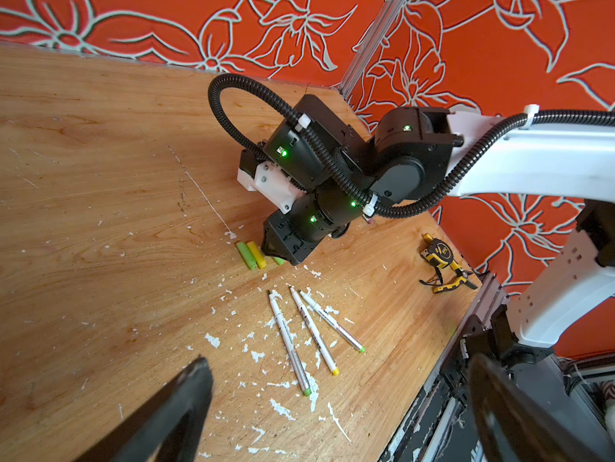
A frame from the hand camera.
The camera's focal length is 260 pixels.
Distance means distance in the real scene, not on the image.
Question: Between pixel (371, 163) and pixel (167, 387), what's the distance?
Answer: 22.1cm

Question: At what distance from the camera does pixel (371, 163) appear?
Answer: 24.7cm

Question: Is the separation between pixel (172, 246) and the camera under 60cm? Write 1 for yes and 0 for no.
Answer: 1

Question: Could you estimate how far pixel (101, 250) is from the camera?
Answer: 32.9cm

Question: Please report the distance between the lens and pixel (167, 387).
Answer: 8.1cm

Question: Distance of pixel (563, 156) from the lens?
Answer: 18.2cm

